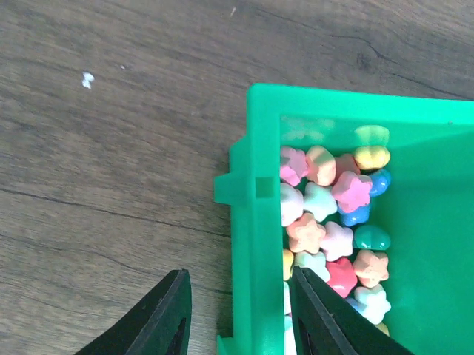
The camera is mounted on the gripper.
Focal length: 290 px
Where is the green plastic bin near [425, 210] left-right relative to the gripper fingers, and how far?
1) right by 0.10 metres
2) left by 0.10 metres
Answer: 1) right by 0.10 metres
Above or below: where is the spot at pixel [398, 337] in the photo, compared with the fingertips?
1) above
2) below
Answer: 2) below
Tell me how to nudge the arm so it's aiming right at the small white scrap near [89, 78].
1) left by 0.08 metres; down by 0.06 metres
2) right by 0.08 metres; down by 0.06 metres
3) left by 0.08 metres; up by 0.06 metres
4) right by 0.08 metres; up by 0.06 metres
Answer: 3) left by 0.08 metres; up by 0.06 metres
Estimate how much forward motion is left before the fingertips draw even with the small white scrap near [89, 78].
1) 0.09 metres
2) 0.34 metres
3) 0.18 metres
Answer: 1) 0.09 metres
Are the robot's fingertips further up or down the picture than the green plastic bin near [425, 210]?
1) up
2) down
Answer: 2) down
